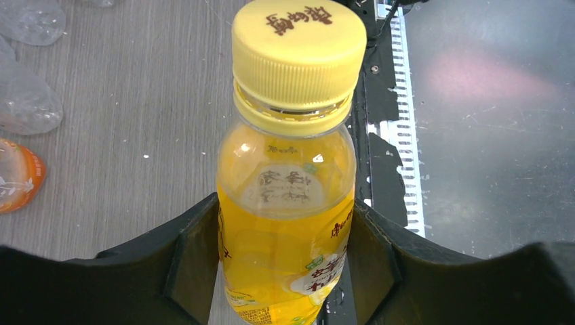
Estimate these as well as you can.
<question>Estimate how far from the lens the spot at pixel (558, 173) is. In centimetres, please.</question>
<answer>40.0 centimetres</answer>
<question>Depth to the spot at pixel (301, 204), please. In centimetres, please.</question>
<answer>9.0 centimetres</answer>
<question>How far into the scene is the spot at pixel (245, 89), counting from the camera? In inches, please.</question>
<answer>2.5 inches</answer>
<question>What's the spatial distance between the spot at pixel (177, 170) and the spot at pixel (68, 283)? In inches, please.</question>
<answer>11.5 inches</answer>
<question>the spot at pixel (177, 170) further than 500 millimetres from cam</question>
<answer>no</answer>
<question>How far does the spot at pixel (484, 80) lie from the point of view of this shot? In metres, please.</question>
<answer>0.411 metres</answer>
